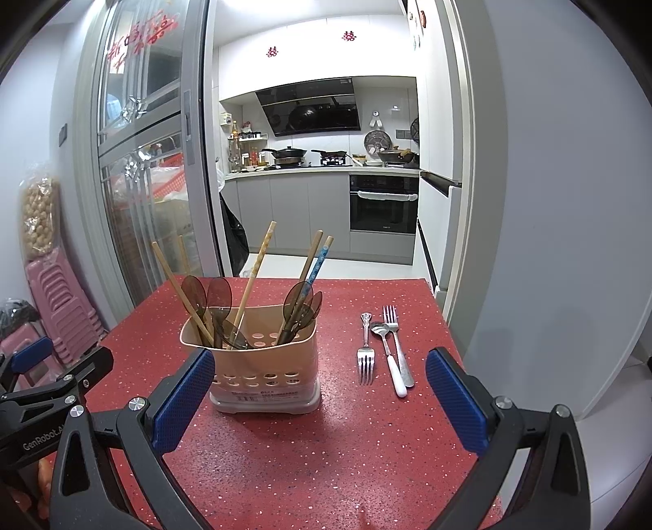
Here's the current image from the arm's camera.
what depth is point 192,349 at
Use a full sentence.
The camera is separated from point 192,349 by 23.9 cm.

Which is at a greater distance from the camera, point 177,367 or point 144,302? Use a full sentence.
Of point 177,367 and point 144,302, the one sitting further away is point 144,302.

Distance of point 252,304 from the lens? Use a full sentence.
The distance from the camera to point 252,304 is 55.6 cm.

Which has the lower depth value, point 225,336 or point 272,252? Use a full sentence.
Looking at point 225,336 and point 272,252, what sits nearer the lens is point 225,336.

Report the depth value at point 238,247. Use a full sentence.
The camera sees point 238,247 at a depth of 107.7 cm.

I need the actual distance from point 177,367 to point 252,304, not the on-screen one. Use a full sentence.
The segment joining point 177,367 and point 252,304 has a length of 23.0 cm.

